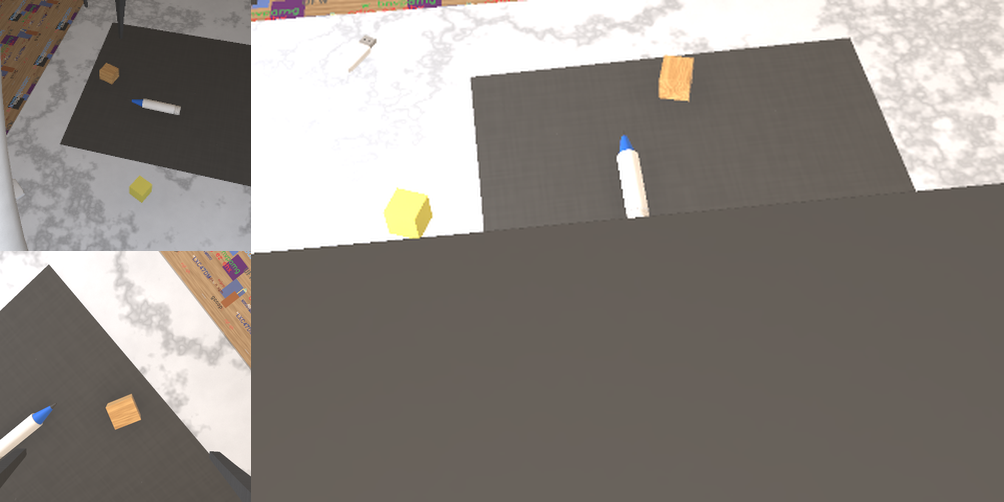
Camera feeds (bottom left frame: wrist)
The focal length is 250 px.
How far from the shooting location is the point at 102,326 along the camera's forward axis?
10.91 inches

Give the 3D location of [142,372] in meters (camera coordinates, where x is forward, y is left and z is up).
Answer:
(0.281, -0.019, 0.004)

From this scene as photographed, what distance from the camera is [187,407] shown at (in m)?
0.283

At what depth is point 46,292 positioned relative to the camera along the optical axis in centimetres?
27.4

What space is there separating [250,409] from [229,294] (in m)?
0.862

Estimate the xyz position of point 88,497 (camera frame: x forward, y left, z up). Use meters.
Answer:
(0.296, 0.045, -0.144)

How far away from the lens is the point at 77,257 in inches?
10.65

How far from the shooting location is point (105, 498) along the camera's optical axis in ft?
0.970

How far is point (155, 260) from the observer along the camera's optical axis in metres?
0.269

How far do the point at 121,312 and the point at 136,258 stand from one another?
59mm

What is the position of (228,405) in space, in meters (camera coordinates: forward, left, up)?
(0.282, -0.113, -0.032)

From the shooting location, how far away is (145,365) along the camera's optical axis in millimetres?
280

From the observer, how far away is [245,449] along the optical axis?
0.286 m

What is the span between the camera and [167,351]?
0.278 metres
